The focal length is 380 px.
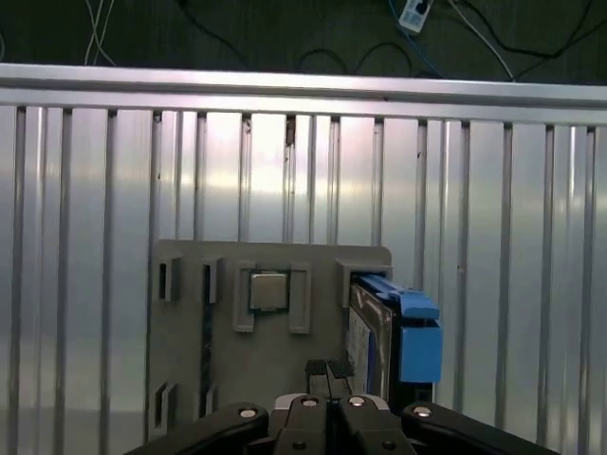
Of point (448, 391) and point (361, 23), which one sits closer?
point (448, 391)

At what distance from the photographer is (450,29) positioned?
1.18 m

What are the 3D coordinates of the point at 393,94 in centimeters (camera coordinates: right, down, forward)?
(8.3, -12.6, 34.1)

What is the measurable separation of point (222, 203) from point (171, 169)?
0.06m

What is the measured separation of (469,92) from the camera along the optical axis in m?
0.34

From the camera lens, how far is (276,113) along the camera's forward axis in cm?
34.0

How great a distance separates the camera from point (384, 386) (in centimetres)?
18.7

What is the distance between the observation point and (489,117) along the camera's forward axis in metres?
0.34

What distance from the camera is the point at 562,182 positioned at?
1.131 ft

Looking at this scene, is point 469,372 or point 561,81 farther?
point 561,81

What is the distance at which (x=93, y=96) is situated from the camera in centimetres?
33.2

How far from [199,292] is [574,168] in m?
0.35

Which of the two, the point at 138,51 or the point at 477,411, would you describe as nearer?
the point at 477,411

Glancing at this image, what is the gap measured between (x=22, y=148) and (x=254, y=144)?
0.21 metres

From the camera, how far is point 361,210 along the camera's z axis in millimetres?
338

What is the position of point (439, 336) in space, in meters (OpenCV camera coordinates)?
(0.066, 0.050, 0.180)

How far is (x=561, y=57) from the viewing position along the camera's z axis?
119.8cm

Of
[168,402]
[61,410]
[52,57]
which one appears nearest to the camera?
[168,402]

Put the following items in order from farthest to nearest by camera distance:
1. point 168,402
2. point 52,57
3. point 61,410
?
1. point 52,57
2. point 61,410
3. point 168,402

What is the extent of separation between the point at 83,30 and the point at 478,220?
4.387 feet

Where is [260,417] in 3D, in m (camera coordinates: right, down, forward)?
(-0.012, 0.053, 0.107)

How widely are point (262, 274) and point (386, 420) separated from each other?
222 millimetres

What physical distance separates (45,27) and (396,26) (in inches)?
43.52
